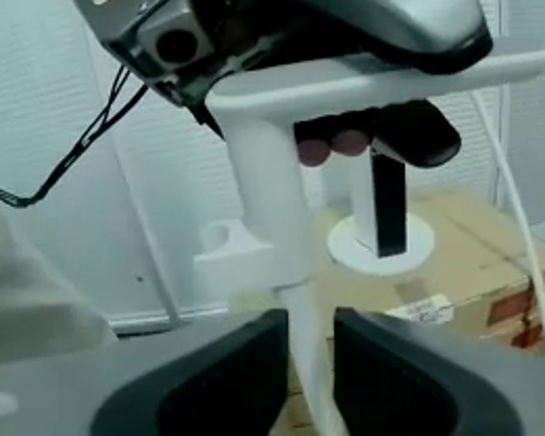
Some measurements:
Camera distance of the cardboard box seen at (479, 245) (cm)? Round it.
62 cm

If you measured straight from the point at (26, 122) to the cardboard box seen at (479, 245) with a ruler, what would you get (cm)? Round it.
127 cm

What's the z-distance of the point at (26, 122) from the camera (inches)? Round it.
32 in

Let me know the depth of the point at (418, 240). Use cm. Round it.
67 cm

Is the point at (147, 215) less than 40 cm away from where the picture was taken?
No

